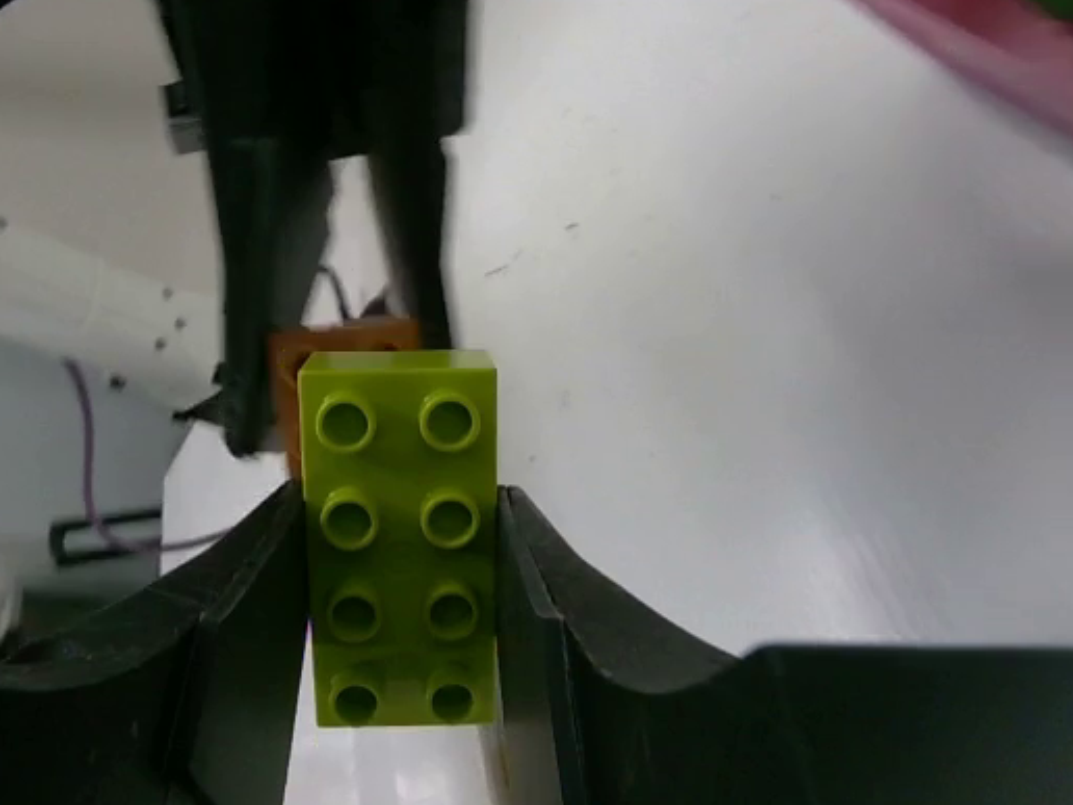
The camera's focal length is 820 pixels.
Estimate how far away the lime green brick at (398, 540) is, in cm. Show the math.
Physical size ≈ 6.6 cm
Edges: (398, 352), (398, 724)
Size in the image = 724 - 352 = 372 px
Distance from the camera = focal length · physical size / size in the image = 820 · 6.6 / 372 = 14.5 cm
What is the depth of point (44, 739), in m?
0.05
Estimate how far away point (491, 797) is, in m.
0.42
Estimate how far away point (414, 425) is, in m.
0.13
